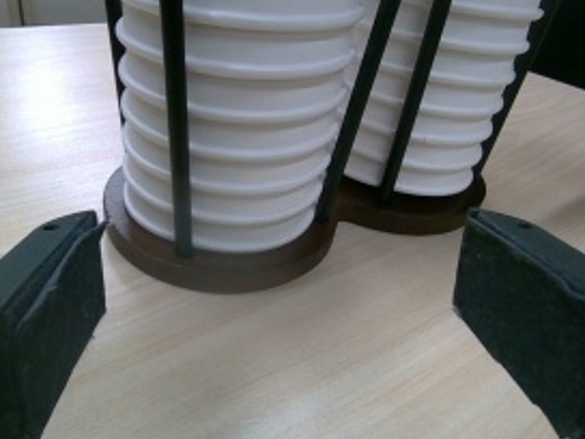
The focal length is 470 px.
1. Tell me the distance from the camera to the spot at pixel (325, 143). In mm, please. No need to be exact. Just the number.
177
2. Can you tell how far the spot at pixel (418, 319) is from the camera, in mm? No need to be exact. Just the number.
189
3. What is the distance between the camera and the spot at pixel (528, 100), in mm? No need to be exact. Just the number.
449
4. Out of the spot at pixel (56, 302) and the spot at pixel (80, 63), which is closer in?
spot at pixel (56, 302)
5. I need to know: is the spot at pixel (188, 179) over 60 millimeters from the camera? True or false?
true
6. I'd like to know the distance between the spot at pixel (325, 143) and the spot at pixel (418, 319). In mm, please. No need to be exact. Just the number.
77
7. Say how far the spot at pixel (362, 308) is from the spot at pixel (80, 63). In mm, please. No need to be exact. Just the number.
309
